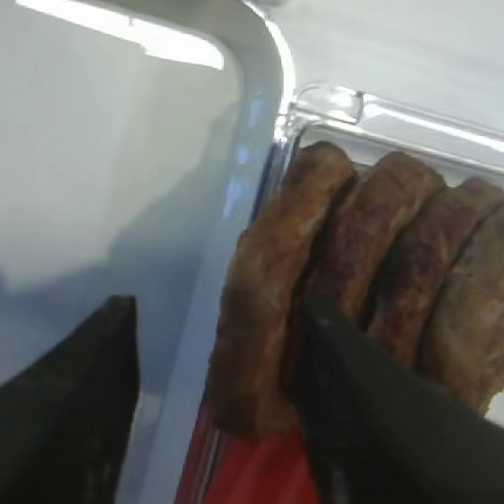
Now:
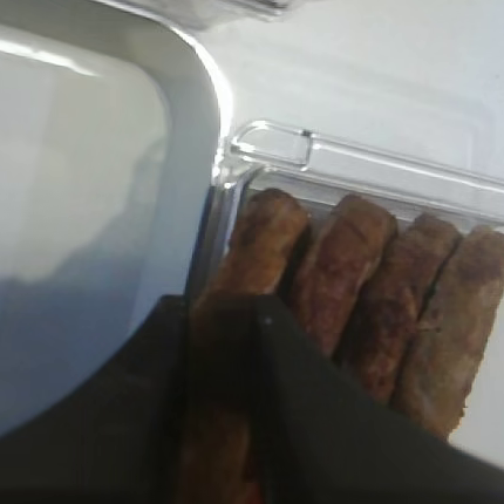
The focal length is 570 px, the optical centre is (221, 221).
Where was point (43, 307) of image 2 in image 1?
[128, 242]
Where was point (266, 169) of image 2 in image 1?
[320, 124]
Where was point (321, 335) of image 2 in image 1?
[355, 266]
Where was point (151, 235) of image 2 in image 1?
[222, 187]
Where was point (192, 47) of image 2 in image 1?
[262, 19]
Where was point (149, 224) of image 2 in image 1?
[220, 177]
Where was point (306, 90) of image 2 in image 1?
[371, 62]
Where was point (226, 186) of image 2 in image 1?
[284, 140]
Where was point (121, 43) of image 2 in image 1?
[202, 17]
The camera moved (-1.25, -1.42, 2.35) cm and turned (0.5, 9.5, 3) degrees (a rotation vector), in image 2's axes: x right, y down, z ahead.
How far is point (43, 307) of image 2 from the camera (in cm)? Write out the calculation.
Match in image 1: (128, 242)
Lens distortion: small
Corrected for the turn = (128, 242) rotated by (-0.5, -9.5, -3) degrees = (29, 256)
Shift in y = 256 − 307 = -51 px
Pixels from centre = 256 − 221 = 35 px
Depth = (focal length × move down − pixels from centre × move ahead) ÷ shift = (570 × (-1.42) − 35 × 2.35) ÷ (-51) = (-809.4 − 82.25) ÷ (-51) = -891.65 ÷ (-51) = 17.5 cm
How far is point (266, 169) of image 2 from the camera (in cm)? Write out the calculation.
Match in image 1: (320, 124)
Lens distortion: small
Corrected for the turn = (320, 124) rotated by (-0.5, -9.5, -3) degrees = (220, 128)
Shift in x = 220 − 266 = -46 px
Pixels from centre = 220 − 221 = -1 px
Depth = (focal length × move right − pixels from centre × move ahead) ÷ shift = (570 × (-1.25) − (-1) × 2.35) ÷ (-46) = (-712.5 − (-2.35)) ÷ (-46) = -710.15 ÷ (-46) = 15.4 cm
